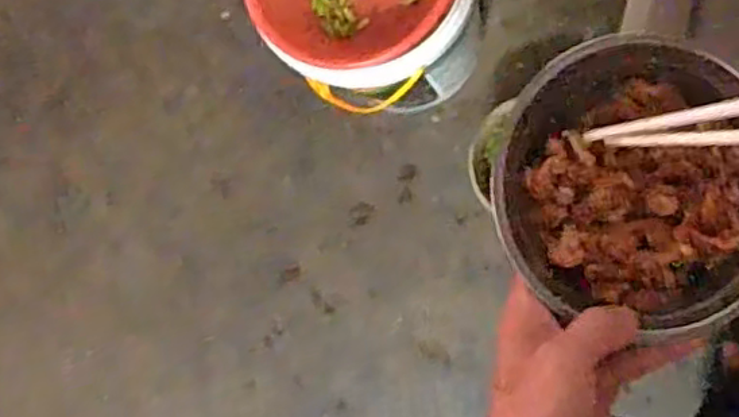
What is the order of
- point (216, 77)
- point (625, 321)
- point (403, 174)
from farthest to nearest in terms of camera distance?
point (216, 77)
point (403, 174)
point (625, 321)

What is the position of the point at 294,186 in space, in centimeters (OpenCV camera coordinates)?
(-13.0, -4.6, 158.3)

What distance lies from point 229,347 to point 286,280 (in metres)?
0.155

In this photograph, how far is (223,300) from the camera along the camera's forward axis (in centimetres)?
160.5

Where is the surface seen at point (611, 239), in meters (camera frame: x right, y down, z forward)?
(0.138, 0.018, 0.451)

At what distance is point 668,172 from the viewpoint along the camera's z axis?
44.5cm

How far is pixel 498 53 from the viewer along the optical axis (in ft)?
4.785

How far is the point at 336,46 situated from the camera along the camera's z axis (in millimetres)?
1275

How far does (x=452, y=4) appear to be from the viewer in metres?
1.160

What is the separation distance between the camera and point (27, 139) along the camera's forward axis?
1.761m

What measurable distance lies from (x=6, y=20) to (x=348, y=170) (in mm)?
806

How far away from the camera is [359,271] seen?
1526 mm

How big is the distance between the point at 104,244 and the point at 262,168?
1.095 feet

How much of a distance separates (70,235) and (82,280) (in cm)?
8.9

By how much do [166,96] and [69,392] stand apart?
0.569 m

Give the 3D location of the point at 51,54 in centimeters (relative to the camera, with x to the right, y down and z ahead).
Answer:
(-62.8, -32.2, 178.6)

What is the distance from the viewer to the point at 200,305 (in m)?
1.617

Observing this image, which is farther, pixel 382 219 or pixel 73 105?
pixel 73 105

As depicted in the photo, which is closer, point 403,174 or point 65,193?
point 403,174

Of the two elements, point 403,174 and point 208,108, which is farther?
point 208,108

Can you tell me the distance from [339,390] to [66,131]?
75.8 centimetres

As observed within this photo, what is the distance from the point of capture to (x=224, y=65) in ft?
5.464

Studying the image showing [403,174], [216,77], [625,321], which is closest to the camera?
[625,321]
